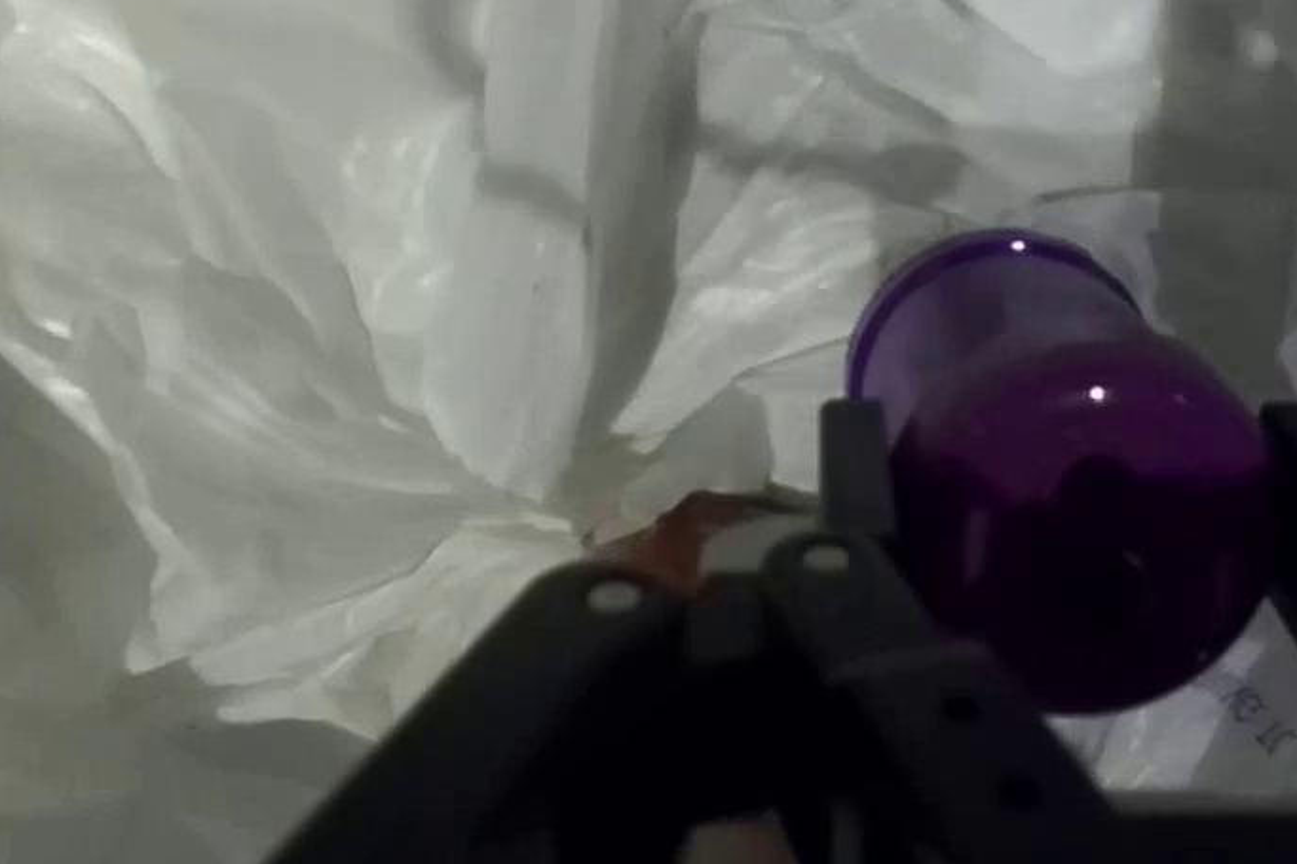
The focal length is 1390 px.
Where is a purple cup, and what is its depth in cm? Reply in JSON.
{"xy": [1087, 506], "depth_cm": 15.0}
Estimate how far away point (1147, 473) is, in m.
0.150
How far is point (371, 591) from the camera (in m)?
0.211
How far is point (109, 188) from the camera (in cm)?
19.2
